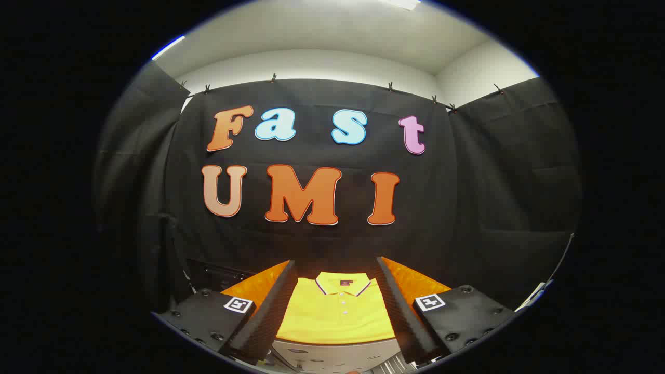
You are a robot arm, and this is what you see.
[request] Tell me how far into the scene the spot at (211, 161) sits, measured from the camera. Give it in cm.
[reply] 76.9 cm, roughly.
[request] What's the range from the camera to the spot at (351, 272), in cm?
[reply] Its depth is about 82.7 cm.
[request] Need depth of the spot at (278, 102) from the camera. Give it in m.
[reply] It's roughly 0.848 m from the lens.
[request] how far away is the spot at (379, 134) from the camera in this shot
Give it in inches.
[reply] Roughly 35.6 in from the viewpoint.
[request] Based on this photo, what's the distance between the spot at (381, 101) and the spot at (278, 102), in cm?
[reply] The distance is about 66.1 cm.
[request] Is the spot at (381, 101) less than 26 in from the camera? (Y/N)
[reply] N.
